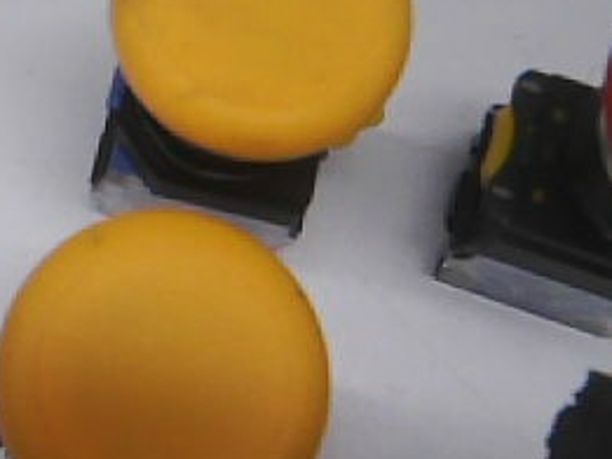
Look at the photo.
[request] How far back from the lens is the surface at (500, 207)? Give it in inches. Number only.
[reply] 7.1
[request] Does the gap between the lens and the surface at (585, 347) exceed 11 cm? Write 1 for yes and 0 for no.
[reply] 1
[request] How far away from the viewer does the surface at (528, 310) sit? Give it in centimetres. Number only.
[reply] 21.6
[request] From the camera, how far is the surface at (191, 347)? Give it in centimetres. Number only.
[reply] 12.9
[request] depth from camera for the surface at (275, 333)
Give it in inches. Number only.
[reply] 5.2
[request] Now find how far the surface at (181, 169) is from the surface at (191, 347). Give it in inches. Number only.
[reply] 2.1
